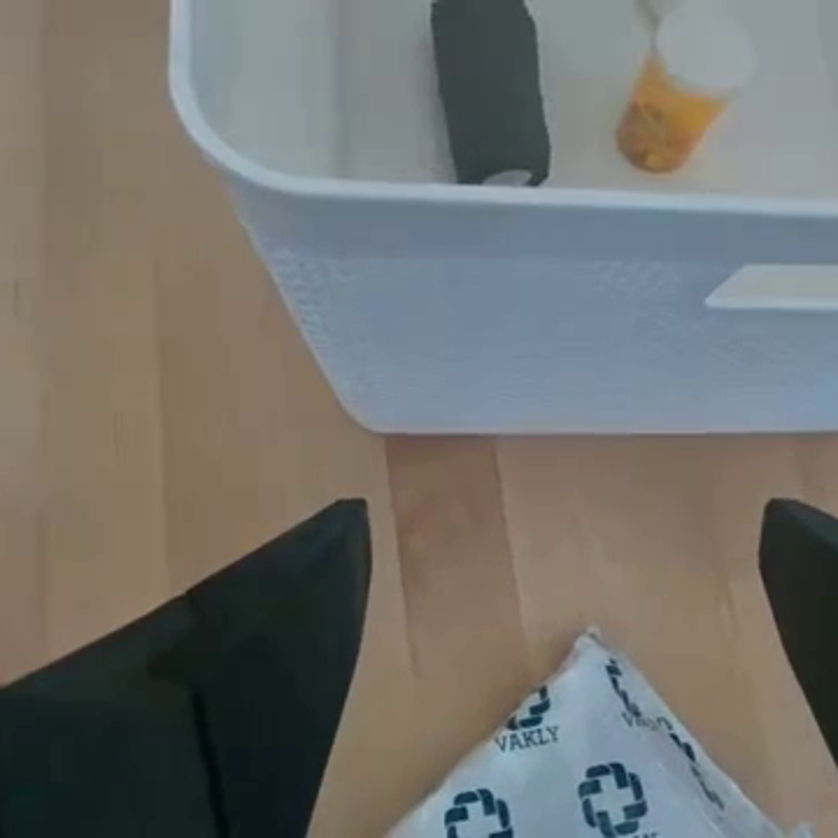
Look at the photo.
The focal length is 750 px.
In the picture from the camera on the wrist, what's the up/down difference between the white printed packet @ 592,767 and the gripper's direction line?
Answer: 0.156 m down
how much do i slide the jaws over and up or down so they're lined up on the orange vial @ 701,59
Answer: 0.087 m right, 0.089 m up
How far to the side of the end effector does the white printed packet @ 592,767 lie?
Answer: 0.029 m right
Work out how far the white printed packet @ 592,767 is from the camera's viewpoint.
Answer: 0.270 m
